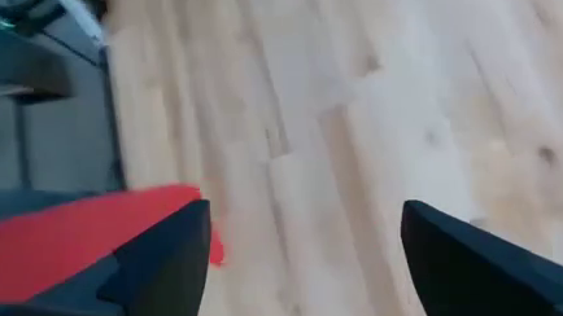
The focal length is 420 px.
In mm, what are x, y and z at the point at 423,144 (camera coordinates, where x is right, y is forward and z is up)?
(147, 437, 14)

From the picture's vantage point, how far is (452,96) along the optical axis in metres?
0.429

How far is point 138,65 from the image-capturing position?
0.645 m

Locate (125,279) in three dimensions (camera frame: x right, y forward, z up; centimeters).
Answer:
(-2.4, 6.5, -1.9)

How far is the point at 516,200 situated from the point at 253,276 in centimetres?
29.8

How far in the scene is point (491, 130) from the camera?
0.410 meters

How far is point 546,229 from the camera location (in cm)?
38.1

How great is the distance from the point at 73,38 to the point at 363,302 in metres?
0.648

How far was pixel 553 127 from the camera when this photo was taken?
1.267 feet

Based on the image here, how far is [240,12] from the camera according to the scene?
0.564m

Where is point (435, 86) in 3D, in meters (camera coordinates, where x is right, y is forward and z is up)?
(0.160, 0.438, 0.075)

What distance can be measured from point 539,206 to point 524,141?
2.39 inches

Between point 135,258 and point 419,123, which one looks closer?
point 135,258

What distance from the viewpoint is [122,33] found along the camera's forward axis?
0.671m

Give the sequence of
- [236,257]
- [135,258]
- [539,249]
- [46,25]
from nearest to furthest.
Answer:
[135,258] < [539,249] < [236,257] < [46,25]

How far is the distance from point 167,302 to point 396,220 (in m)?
0.395

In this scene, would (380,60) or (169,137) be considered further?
(169,137)

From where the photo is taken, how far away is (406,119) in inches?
17.60

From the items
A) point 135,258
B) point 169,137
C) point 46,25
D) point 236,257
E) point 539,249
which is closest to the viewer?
point 135,258

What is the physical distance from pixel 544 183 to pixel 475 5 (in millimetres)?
188

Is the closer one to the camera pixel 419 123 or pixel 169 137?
pixel 419 123

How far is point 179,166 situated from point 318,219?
0.219 metres

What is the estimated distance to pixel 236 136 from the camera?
0.544 metres
